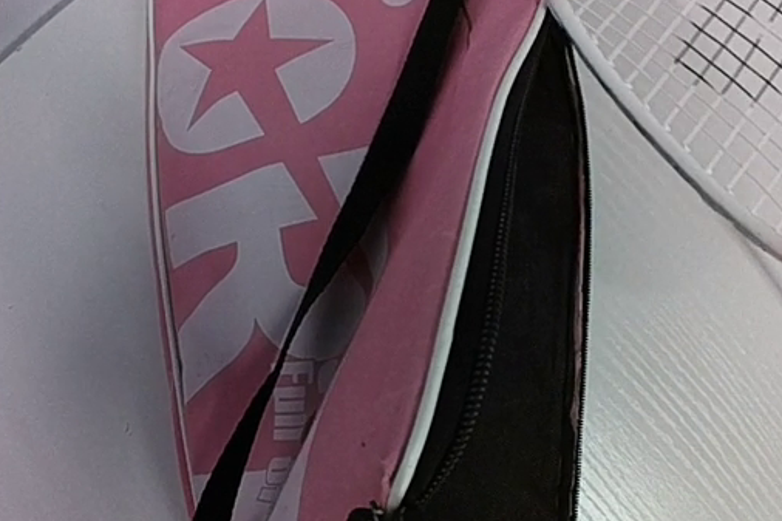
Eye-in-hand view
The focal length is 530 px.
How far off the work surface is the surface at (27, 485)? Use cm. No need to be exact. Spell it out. Zero centimetres
